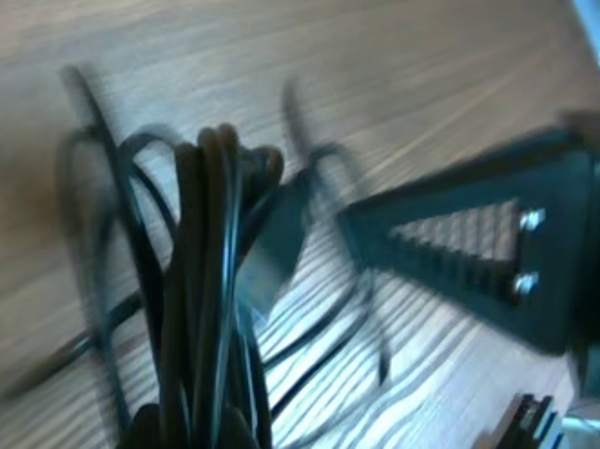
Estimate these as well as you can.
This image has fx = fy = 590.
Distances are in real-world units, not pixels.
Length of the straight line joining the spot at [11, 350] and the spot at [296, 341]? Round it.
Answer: 0.15 m.
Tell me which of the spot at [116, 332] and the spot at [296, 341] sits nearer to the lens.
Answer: The spot at [116, 332].
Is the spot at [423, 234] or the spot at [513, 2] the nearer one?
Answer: The spot at [423, 234].
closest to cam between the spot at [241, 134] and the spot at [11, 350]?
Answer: The spot at [11, 350].
